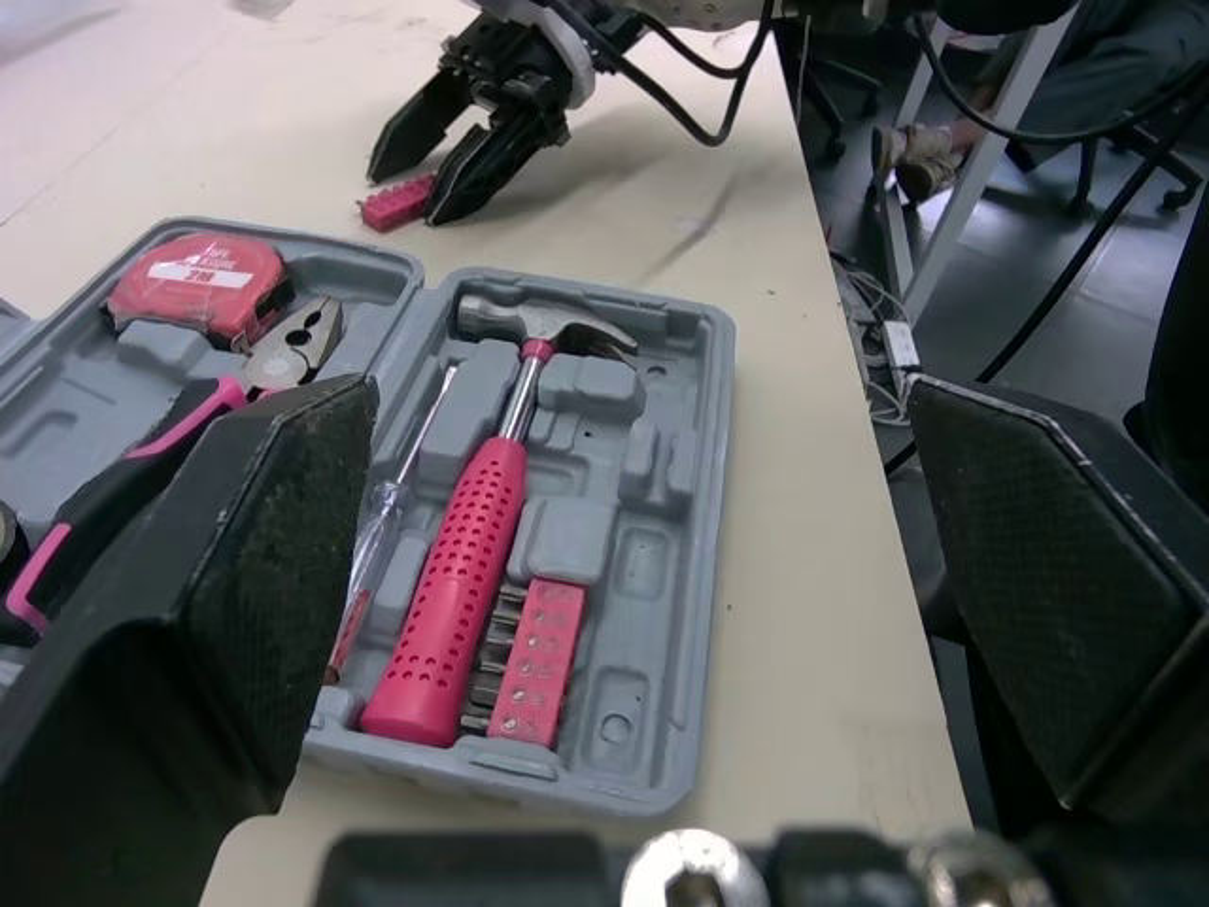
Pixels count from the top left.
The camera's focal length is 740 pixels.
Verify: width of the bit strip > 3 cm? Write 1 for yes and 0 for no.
0
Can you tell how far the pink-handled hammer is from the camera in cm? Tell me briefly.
It's roughly 20.4 cm from the lens.
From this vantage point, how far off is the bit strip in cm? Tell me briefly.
Roughly 19.0 cm from the viewpoint.
